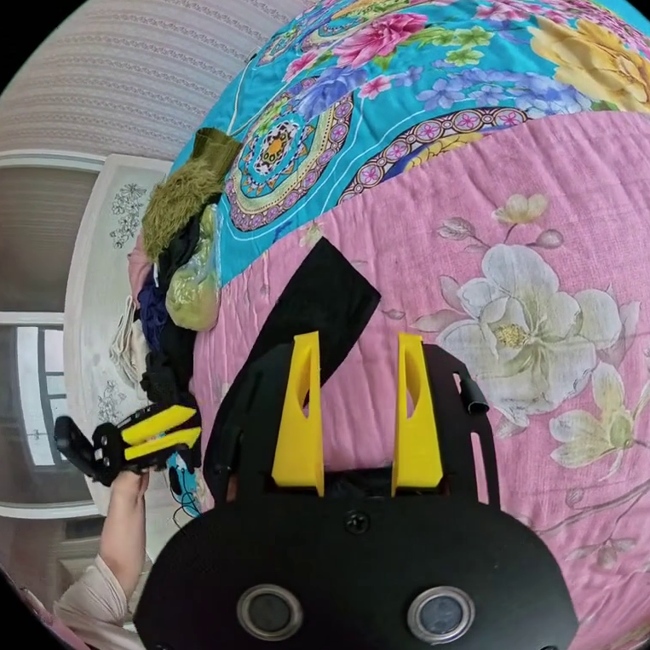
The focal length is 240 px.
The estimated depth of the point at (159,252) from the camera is 537 mm.
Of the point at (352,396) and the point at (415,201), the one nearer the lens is the point at (415,201).
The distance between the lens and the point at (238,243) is 485 mm.
